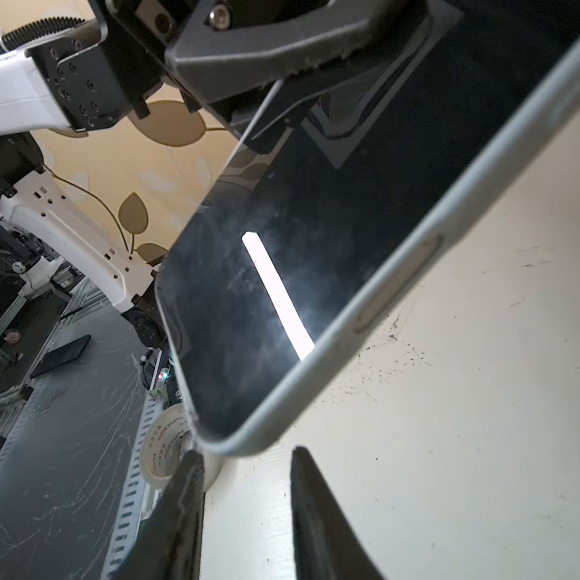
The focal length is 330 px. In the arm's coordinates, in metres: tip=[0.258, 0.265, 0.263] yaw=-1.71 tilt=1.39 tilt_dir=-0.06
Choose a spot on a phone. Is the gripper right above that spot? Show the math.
Phone: pixel (318, 228)
Spot straight below the gripper: (241, 467)
Offset right in the picture ≈ 0.043 m
Offset up in the picture ≈ 0.023 m
Picture right, in the arm's axes = (cos(yaw), sin(yaw)) = (cos(-1.71), sin(-1.71)) = (-0.139, -0.990)
Picture up, in the arm's axes = (-sin(yaw), cos(yaw)) = (0.990, -0.139)
Move = offset right * picture right + offset up * picture up = 0.043 * (-0.139, -0.990) + 0.023 * (0.990, -0.139) = (0.017, -0.046) m
New position = tip + move = (0.258, 0.265) + (0.017, -0.046) = (0.275, 0.219) m
Distance to move = sqrt(0.017^2 + (-0.046)^2) = 0.049 m
Lined up (within 0.02 m)? 0.049 >= 0.02, so no
